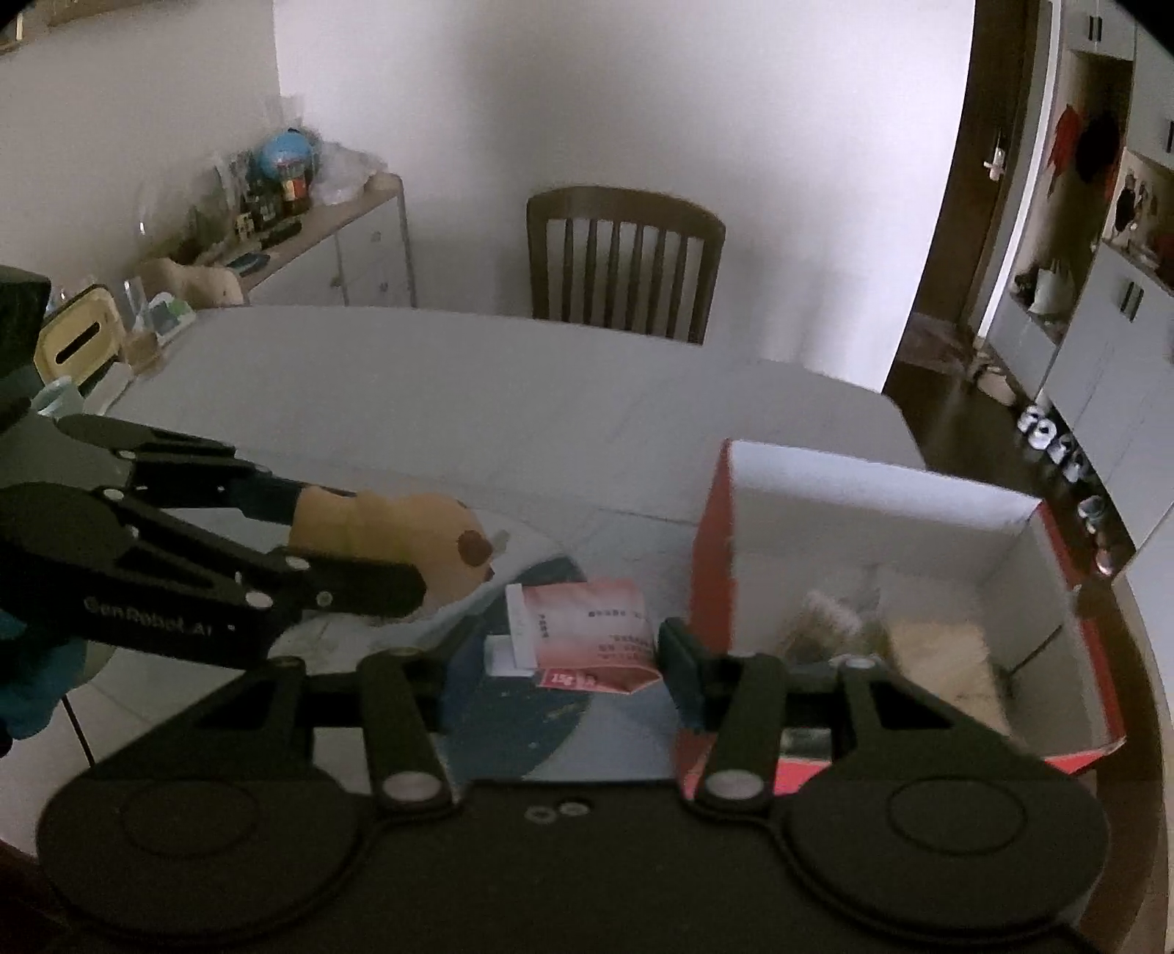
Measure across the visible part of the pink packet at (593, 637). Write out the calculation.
Real size ≈ 3.3 cm
Endpoints: (511, 641), (652, 635)
Size in pixels = √((652 − 511)² + (641 − 635)²) = 141 px
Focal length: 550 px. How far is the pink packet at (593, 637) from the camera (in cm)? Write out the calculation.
Depth = focal length × real size ÷ size in pixels = 550 × 3.3 ÷ 141 = 12.9 cm
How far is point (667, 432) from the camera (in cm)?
49.1
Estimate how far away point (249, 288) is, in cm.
67.5
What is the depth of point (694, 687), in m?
0.103
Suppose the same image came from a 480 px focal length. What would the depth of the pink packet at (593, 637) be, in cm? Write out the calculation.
Depth = focal length × real size ÷ size in pixels = 480 × 3.3 ÷ 141 = 11.2 cm
